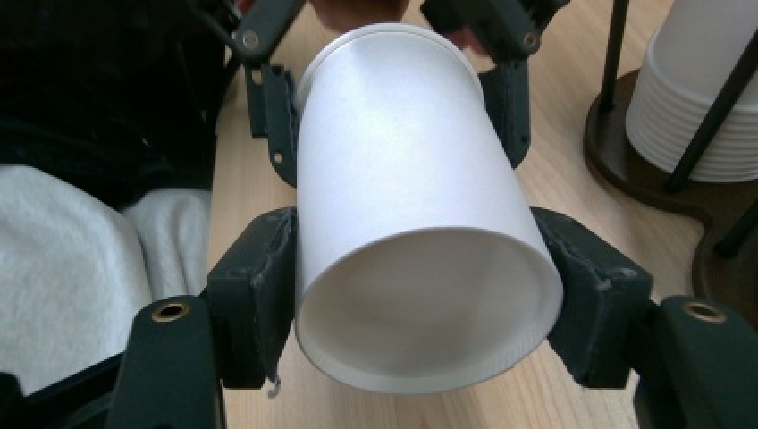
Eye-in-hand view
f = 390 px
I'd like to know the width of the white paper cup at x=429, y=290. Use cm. 4.9 centimeters.
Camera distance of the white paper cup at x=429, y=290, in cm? 7.7 centimeters.
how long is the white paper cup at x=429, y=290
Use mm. 97 millimeters.
